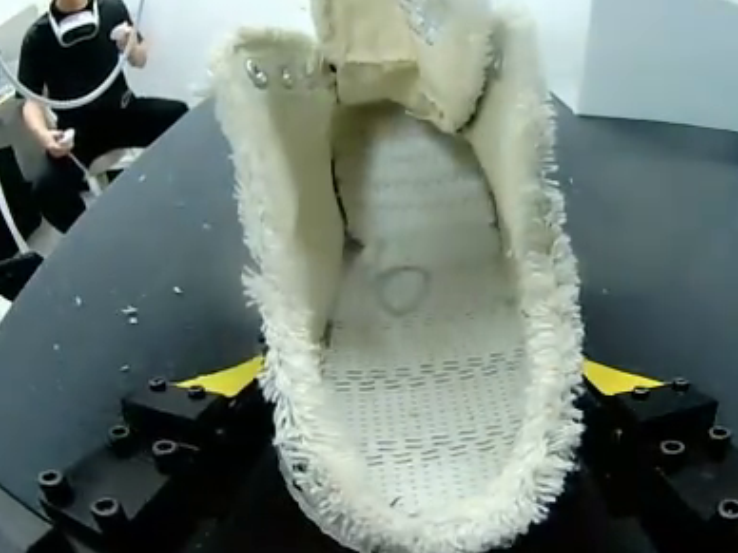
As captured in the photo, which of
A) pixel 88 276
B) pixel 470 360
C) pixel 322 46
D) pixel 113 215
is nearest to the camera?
pixel 470 360

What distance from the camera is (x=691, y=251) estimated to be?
6.14 inches

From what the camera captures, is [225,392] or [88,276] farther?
[88,276]

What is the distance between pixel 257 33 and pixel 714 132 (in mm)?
421

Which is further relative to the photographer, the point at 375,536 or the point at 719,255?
the point at 719,255

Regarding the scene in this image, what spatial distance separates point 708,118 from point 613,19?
163 millimetres

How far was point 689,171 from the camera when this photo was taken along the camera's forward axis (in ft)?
0.706

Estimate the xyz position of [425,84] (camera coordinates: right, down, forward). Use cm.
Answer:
(2.2, -8.0, 15.4)

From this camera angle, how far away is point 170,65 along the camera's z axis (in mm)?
1448

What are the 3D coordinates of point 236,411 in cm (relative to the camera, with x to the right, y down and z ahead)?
(-2.9, 3.0, 8.2)

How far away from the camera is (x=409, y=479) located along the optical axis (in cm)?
9.2

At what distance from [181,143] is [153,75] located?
1.654 meters

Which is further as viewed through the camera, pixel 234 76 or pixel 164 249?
pixel 164 249

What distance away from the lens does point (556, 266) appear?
0.273 ft

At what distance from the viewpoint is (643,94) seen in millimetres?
271

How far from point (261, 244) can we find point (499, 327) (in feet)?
0.261

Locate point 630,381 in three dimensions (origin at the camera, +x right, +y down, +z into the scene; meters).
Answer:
(0.060, 0.027, 0.078)

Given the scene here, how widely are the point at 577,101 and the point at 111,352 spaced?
14.57 inches

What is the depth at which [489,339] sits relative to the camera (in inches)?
4.88

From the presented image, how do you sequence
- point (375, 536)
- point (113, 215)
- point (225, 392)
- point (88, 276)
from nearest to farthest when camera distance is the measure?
point (375, 536) < point (225, 392) < point (88, 276) < point (113, 215)

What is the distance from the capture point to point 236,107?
0.099m

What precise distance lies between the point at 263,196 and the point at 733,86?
0.447 meters

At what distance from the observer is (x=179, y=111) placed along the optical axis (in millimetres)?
1128
